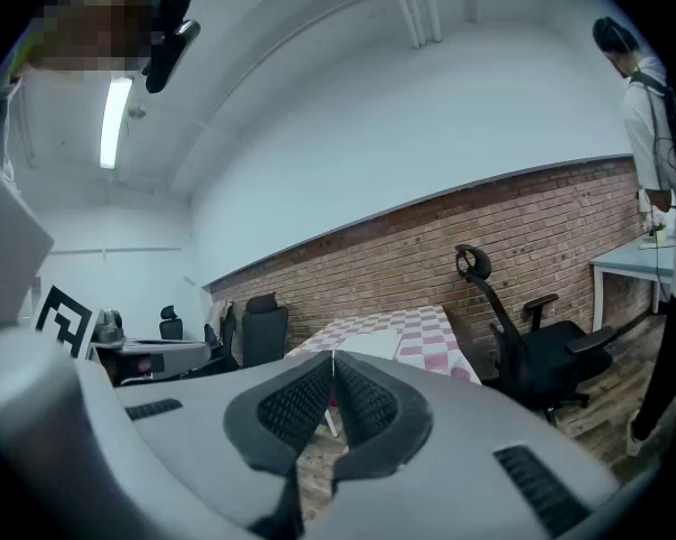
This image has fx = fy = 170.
1. Tell me how far it is between the spot at <334, 180> and the spot at <281, 350>. Answer in mm. Use a full sentence.
The straight-line distance between the spot at <334, 180> and the spot at <281, 350> is 1337 mm.
2. Tell me how far it is between the spot at <447, 337> and the spot at <277, 150>. Answer in mm. Use a full sentence.
The straight-line distance between the spot at <447, 337> and the spot at <277, 150> is 1897 mm.
3. Tell me how far it is between the spot at <229, 334> and the spot at <414, 117>. Answer in mm. Use a full sentence.
The straight-line distance between the spot at <229, 334> and the spot at <414, 117> is 2482 mm.
4. Given the spot at <277, 150> and the spot at <414, 117>, return the one closer to the camera. Use a full sentence.
Depth-wise, of the spot at <277, 150> and the spot at <414, 117>, the nearer is the spot at <414, 117>.
5. Please report the distance between the lens and the spot at <447, 337>. Answer in mm. Use a full sentence.
The depth at the spot at <447, 337> is 594 mm.
6. Please compare the spot at <229, 334> and the spot at <322, 399> and say which is nearer to the camera. Use a full sentence.
Out of the spot at <229, 334> and the spot at <322, 399>, closest to the camera is the spot at <322, 399>.
7. Give me the depth of the spot at <281, 350>. Answer in mm. Use a full sentence.
The estimated depth of the spot at <281, 350> from the camera is 1213 mm.
